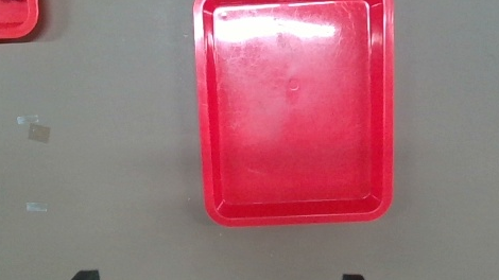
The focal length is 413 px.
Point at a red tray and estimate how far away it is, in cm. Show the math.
Position in the image: (293, 102)
Edges: (198, 106), (392, 97)
Apparent span = sqrt((392 - 198)^2 + (106 - 97)^2) = 194 px
True span ≈ 26.3 cm
Distance from the camera = focal length * true span / apparent span = 413 * 26.3 / 194 = 56.0 cm
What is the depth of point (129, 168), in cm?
60.3
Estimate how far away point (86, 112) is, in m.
0.591
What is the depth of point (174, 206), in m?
0.611
